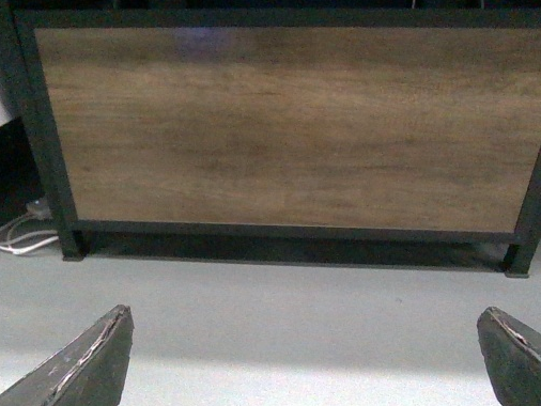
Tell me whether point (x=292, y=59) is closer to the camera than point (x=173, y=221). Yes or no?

yes

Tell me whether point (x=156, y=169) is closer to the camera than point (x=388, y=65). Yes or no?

no

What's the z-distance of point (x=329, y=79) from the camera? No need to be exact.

76 cm

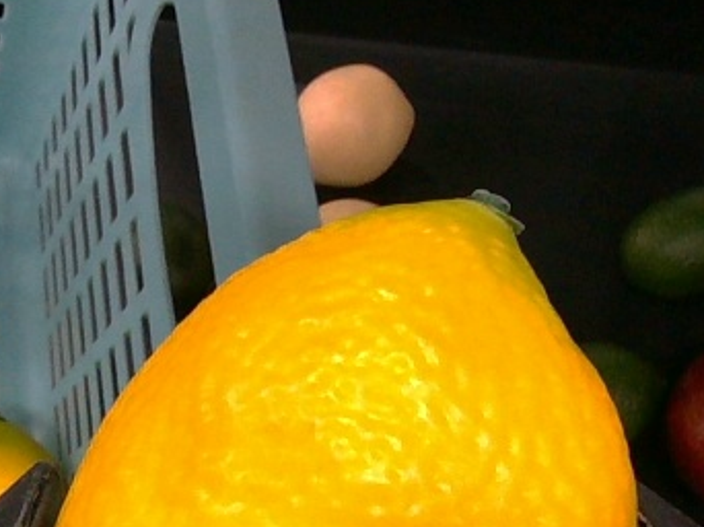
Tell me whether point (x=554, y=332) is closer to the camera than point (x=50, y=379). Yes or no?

yes

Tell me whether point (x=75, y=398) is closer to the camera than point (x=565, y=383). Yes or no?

no

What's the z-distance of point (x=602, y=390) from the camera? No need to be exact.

8 cm

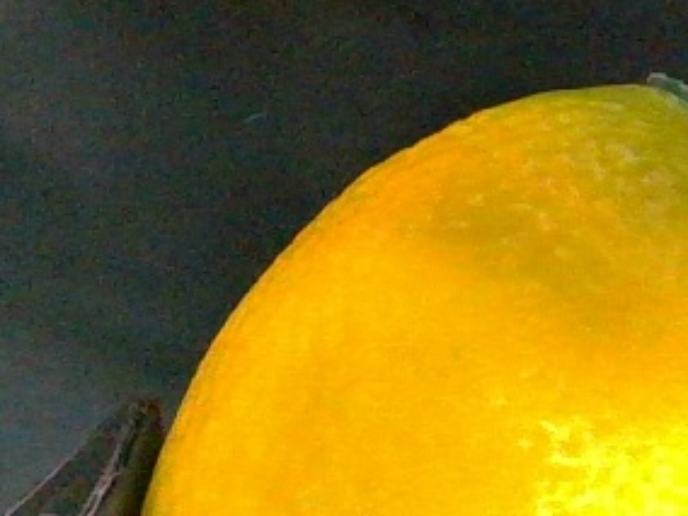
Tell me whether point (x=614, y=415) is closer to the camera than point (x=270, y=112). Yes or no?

yes

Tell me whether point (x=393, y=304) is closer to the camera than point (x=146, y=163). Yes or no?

yes

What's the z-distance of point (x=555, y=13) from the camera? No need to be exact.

20 cm

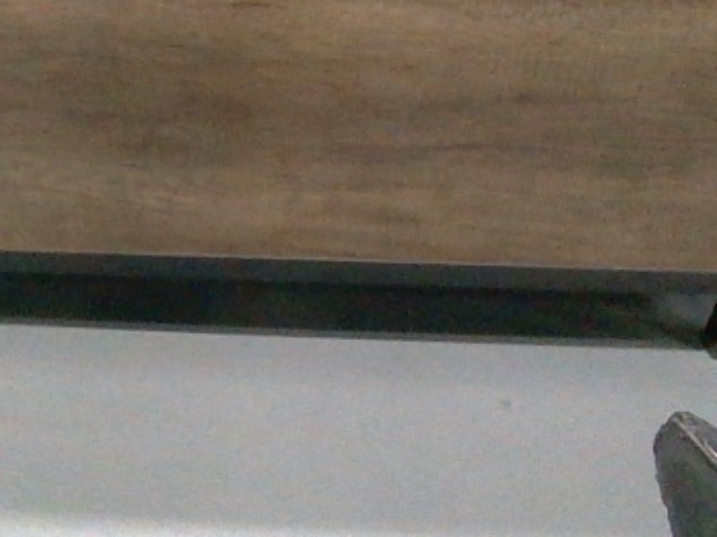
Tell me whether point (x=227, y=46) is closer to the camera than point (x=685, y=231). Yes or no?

yes

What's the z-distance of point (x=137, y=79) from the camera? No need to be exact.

79 cm

